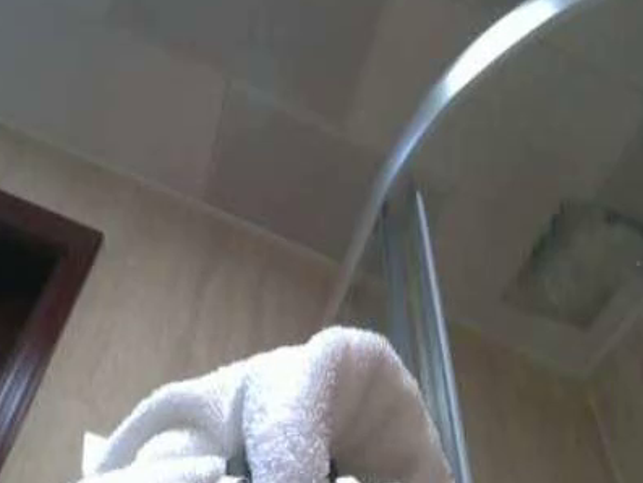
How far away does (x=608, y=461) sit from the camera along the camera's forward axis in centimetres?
144.1

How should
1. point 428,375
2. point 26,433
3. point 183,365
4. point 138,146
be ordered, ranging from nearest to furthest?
point 428,375 < point 26,433 < point 183,365 < point 138,146

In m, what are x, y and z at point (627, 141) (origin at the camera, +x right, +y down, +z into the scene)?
(0.697, -0.167, 1.329)

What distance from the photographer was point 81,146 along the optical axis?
1.345 m

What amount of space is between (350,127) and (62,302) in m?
0.736

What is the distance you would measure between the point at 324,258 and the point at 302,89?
0.364m

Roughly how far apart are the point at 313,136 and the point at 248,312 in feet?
1.189

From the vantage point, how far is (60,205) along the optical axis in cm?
123.3

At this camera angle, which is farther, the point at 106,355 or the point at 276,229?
the point at 276,229

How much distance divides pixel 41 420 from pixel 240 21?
773 mm

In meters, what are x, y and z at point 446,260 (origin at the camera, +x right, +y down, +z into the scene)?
(0.331, 0.041, 1.485)

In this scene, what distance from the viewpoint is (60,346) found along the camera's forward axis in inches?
39.33

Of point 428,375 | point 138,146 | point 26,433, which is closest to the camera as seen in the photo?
point 428,375

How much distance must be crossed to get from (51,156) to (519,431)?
131.7cm

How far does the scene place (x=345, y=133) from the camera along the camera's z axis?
1.332 m

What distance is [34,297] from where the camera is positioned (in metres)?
1.146

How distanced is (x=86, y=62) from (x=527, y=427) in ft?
4.283

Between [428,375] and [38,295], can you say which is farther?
[38,295]

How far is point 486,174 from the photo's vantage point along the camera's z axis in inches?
54.48

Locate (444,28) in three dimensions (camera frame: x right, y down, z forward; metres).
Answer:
(0.261, -0.344, 1.221)

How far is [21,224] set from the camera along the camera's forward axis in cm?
112.1

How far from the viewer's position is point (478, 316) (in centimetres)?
156.4
